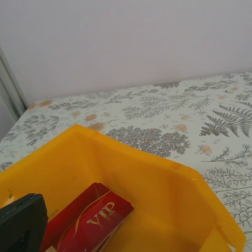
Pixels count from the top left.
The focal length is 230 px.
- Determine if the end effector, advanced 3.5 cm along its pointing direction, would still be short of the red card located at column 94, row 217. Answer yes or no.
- Yes
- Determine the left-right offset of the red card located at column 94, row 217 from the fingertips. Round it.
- 5 cm left
